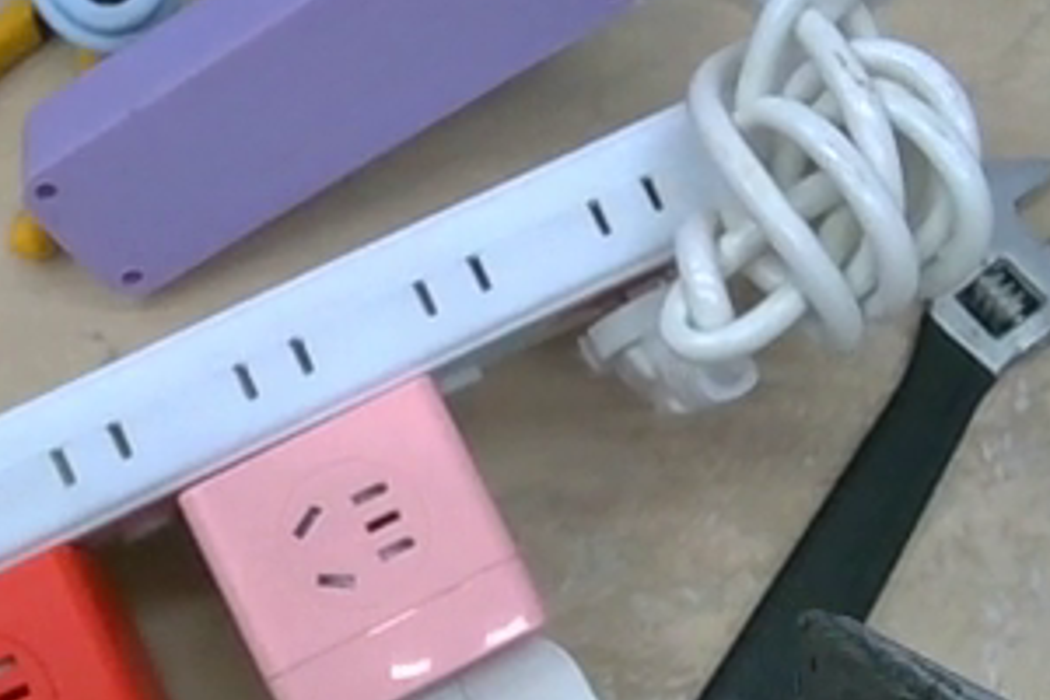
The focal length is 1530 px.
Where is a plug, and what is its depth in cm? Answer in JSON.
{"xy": [358, 551], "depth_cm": 31.5}
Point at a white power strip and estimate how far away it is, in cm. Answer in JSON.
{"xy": [421, 306], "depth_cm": 32.3}
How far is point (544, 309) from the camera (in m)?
0.33
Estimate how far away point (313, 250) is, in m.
0.42
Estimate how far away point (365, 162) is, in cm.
38.9
